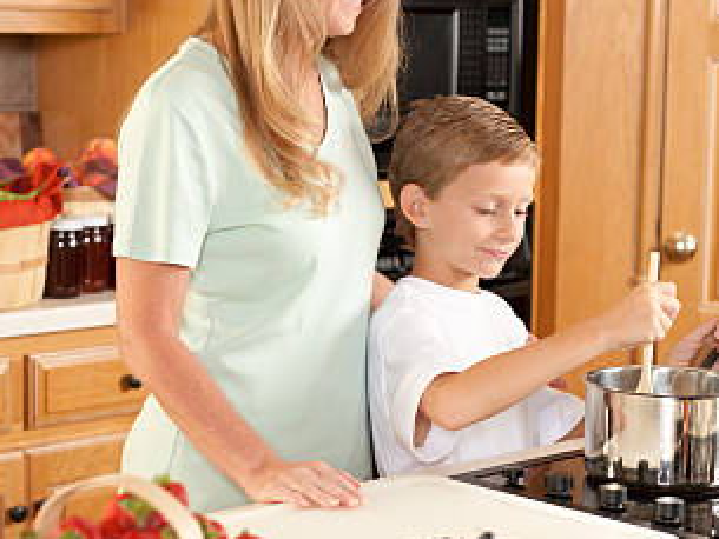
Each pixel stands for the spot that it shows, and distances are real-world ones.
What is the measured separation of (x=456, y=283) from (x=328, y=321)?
21 centimetres

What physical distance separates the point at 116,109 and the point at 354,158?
1681mm

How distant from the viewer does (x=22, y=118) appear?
3800mm

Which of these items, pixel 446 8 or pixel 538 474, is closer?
pixel 538 474

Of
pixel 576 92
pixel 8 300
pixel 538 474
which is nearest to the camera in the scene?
pixel 538 474

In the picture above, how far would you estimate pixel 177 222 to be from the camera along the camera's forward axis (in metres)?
1.86

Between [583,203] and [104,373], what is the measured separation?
1.22 meters

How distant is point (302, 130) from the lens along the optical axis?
76.3 inches

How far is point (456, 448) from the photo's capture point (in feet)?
6.79

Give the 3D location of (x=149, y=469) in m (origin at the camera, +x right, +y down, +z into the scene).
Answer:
(-0.25, 0.24, 2.07)

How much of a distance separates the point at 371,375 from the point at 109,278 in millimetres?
1304

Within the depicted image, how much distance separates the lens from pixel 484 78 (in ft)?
12.0

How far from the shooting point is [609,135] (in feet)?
12.6

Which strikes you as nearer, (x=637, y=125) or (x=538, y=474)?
(x=538, y=474)

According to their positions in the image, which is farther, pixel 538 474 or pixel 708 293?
pixel 708 293

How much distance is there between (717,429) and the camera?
5.86 ft

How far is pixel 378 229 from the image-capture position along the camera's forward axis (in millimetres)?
2065

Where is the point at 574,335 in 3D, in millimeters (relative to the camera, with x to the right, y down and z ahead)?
(231, 71, 1862)

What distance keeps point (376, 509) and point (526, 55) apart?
85.5 inches

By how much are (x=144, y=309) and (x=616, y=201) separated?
2168 millimetres

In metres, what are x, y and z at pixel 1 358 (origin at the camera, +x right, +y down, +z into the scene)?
(-0.62, 0.15, 3.01)

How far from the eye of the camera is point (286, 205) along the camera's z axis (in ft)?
6.33

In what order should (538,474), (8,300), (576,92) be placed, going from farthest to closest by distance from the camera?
(576,92) > (8,300) > (538,474)
